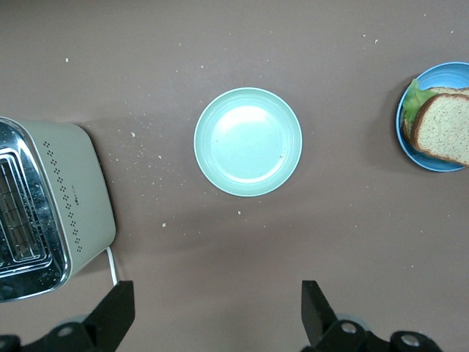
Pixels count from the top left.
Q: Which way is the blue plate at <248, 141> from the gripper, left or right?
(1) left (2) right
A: 2
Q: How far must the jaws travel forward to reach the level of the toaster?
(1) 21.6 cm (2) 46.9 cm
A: 1
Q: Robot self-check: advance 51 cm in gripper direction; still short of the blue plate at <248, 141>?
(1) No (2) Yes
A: 1
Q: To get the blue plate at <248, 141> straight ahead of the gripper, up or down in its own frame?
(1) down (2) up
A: 2
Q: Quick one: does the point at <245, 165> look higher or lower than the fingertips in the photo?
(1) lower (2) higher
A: 2
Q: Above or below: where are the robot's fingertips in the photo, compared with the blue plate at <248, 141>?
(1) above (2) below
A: 2
